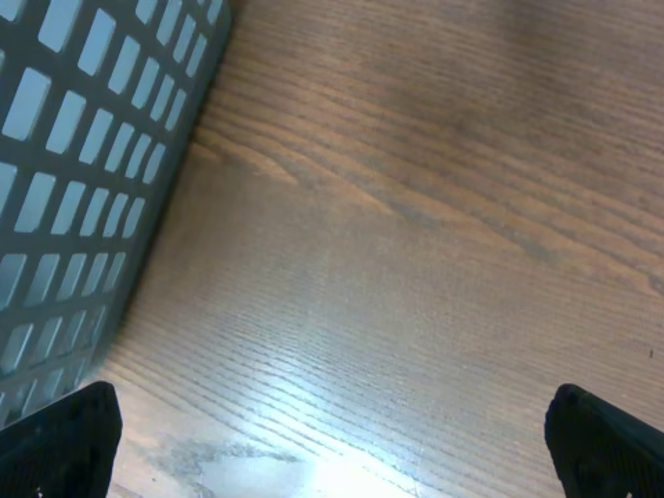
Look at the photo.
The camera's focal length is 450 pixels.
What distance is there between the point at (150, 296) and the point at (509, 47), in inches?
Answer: about 12.4 inches
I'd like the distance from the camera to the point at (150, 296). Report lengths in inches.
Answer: about 13.2 inches
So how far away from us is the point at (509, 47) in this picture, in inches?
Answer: about 12.2 inches
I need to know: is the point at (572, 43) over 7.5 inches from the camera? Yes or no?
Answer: yes
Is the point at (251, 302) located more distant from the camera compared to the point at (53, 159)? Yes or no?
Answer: yes
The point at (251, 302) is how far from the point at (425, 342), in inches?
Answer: about 5.0 inches
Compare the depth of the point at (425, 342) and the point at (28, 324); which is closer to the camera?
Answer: the point at (28, 324)
